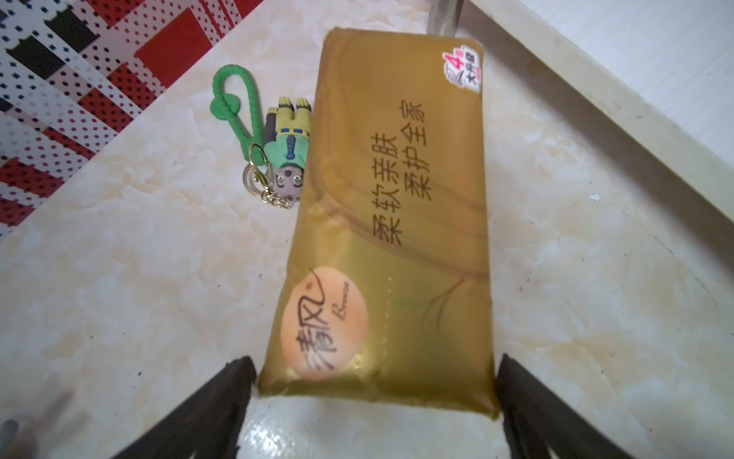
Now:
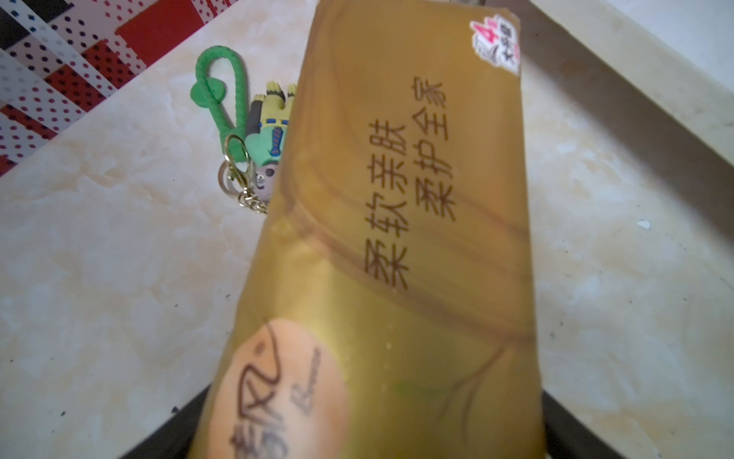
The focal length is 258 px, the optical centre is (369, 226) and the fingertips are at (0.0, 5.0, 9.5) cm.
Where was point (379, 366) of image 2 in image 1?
[384, 291]
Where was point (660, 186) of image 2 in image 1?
[608, 165]
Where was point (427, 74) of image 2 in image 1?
[411, 97]
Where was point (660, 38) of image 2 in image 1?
[587, 53]
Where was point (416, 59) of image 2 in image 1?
[402, 86]
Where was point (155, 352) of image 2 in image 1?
[205, 323]
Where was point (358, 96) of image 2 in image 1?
[359, 116]
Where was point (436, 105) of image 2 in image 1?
[418, 121]
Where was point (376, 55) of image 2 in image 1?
[370, 83]
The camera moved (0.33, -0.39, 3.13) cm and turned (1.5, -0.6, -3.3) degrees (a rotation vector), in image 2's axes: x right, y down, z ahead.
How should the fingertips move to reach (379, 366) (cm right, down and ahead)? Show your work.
Same point in image 1: (384, 291)
Lens distortion: small
With the camera's turn undone = (384, 291) rotated by (-1.5, 0.6, 3.3) degrees = (383, 299)
Disparity in y = 299 − 366 = -67 px
Pixels from centre = 299 − 226 = 73 px
Depth = (focal length × move down − pixels from centre × move ahead) / disparity = (258 × (-0.39) − 73 × 3.13) / (-67) = (-100.62 − 228.49) / (-67) = -329.11 / (-67) = 4.9 cm
Right of the camera ≈ 0.2 cm
Down from the camera ≈ 2.5 cm
From the fingertips = (right, down, depth) − fingertips = (0.2, 2.5, 4.9) − (0.0, 5.0, 9.5) = (0.2, -2.5, -4.6) cm
Between the fingers? no
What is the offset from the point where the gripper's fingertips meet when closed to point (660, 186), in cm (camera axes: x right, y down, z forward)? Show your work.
Same point in image 1: (608, 165)
Lens distortion: small
With the camera's turn undone = (608, 165) rotated by (-1.5, 0.6, 3.3) degrees = (615, 185)
Disparity in x = 615 − 660 = -45 px
Pixels from centre = 615 − 369 = 246 px
Depth = (focal length × move right − pixels from centre × move ahead) / disparity = (258 × 0.33 − 246 × 3.13) / (-45) = (85.14 − 769.98) / (-45) = -684.84 / (-45) = 15.2 cm
Right of the camera ≈ 17.2 cm
Down from the camera ≈ -2.2 cm
From the fingertips = (right, down, depth) − fingertips = (17.2, -2.2, 15.2) − (0.0, 5.0, 9.5) = (17.2, -7.2, 5.7) cm
Between the fingers? no
